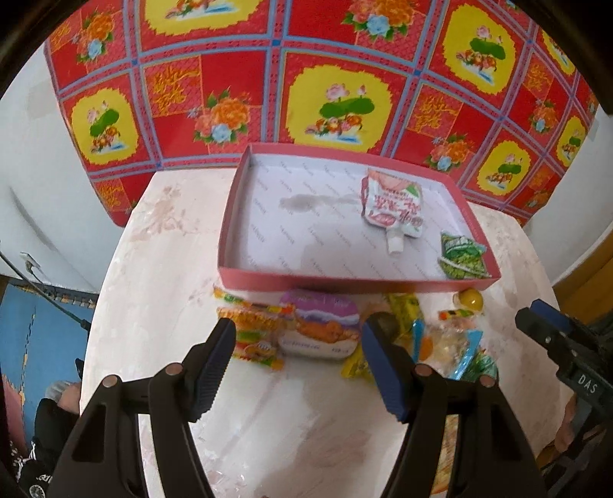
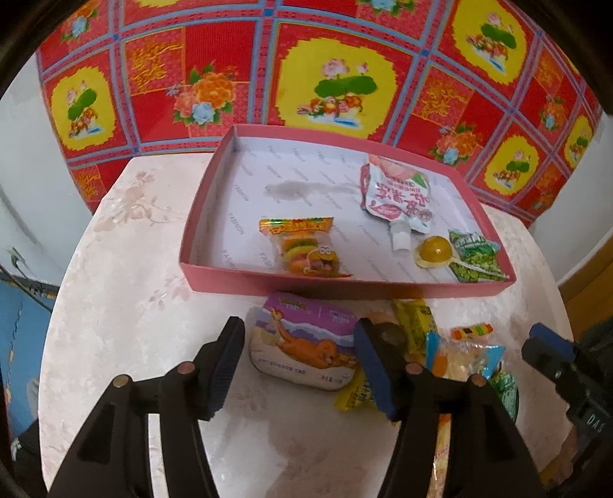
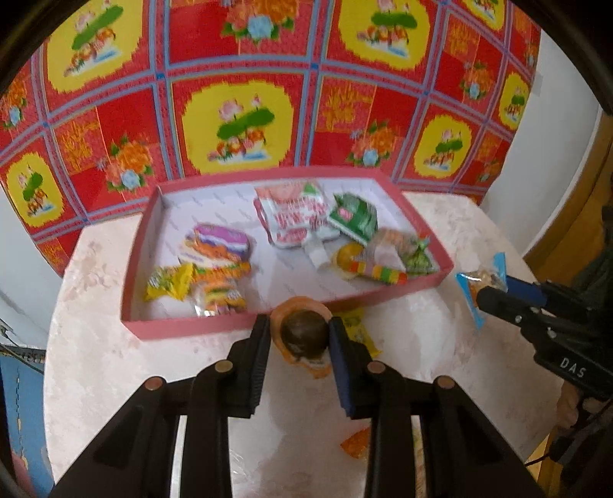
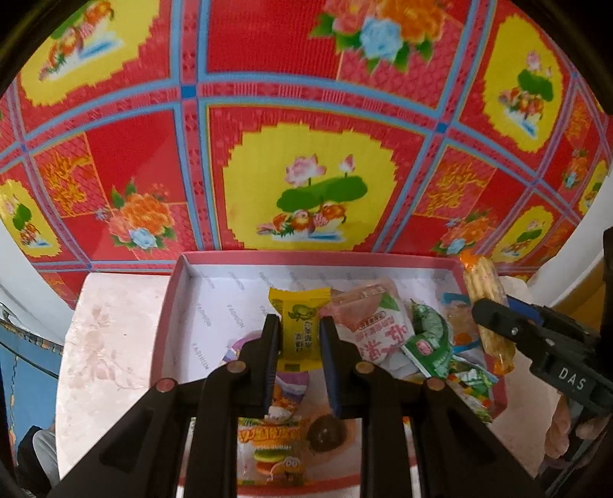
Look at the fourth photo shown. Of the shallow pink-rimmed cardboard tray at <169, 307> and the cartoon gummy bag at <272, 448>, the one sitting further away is the shallow pink-rimmed cardboard tray.
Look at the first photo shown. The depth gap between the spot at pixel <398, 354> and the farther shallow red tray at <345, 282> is eight centimetres.
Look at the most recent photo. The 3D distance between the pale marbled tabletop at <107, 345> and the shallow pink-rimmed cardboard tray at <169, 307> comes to eight centimetres.
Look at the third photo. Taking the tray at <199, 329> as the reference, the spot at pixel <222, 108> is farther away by four centimetres.
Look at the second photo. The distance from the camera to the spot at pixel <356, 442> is ten centimetres.
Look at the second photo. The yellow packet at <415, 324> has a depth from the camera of thirteen centimetres.
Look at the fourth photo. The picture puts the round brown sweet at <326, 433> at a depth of twelve centimetres.
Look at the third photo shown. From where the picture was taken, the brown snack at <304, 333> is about eleven centimetres away.
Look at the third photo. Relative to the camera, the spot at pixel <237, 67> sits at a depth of sixteen centimetres.
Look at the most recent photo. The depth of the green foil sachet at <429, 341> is fifteen centimetres.
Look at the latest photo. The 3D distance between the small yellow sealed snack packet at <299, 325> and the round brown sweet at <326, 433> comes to eight centimetres.
